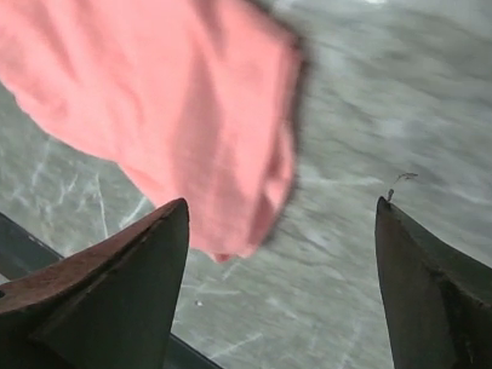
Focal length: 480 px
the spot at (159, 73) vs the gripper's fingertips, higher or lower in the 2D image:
Higher.
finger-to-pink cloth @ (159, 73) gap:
117 mm.
